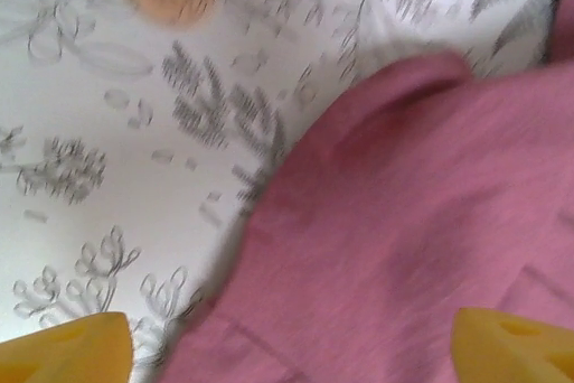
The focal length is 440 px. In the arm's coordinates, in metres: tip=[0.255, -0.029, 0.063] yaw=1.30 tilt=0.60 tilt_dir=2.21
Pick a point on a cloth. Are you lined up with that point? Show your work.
Cloth: at (442, 192)
Spot straight below the gripper: (230, 279)
Error right in the image ≈ 0.066 m
Error up in the image ≈ 0.027 m
Image right, in the arm's axes = (cos(yaw), sin(yaw)) = (cos(1.30), sin(1.30)) = (0.267, 0.964)
Image up, in the arm's axes = (-sin(yaw), cos(yaw)) = (-0.964, 0.267)
Move = error right · image right + error up · image up = 0.066 · (0.267, 0.964) + 0.027 · (-0.964, 0.267) = (-0.008, 0.071) m
New position = tip + move = (0.255, -0.029) + (-0.008, 0.071) = (0.247, 0.042) m
Distance to move = √((-0.008)² + 0.071²) = 0.071 m
Lined up (within 0.02 m)? 0.071 ≥ 0.02, so no
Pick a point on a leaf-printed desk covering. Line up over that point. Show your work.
Leaf-printed desk covering: at (131, 56)
Spot straight below the gripper: (230, 279)
Error right in the image ≈ -0.029 m
Error up in the image ≈ 0.070 m
Image right, in the arm's axes = (cos(yaw), sin(yaw)) = (cos(1.30), sin(1.30)) = (0.267, 0.964)
Image up, in the arm's axes = (-sin(yaw), cos(yaw)) = (-0.964, 0.267)
Move = error right · image right + error up · image up = -0.029 · (0.267, 0.964) + 0.070 · (-0.964, 0.267) = (-0.075, -0.009) m
New position = tip + move = (0.255, -0.029) + (-0.075, -0.009) = (0.180, -0.038) m
Distance to move = √((-0.075)² + (-0.009)²) = 0.076 m
Already lined up (within 0.02 m)? 0.076 ≥ 0.02, so no
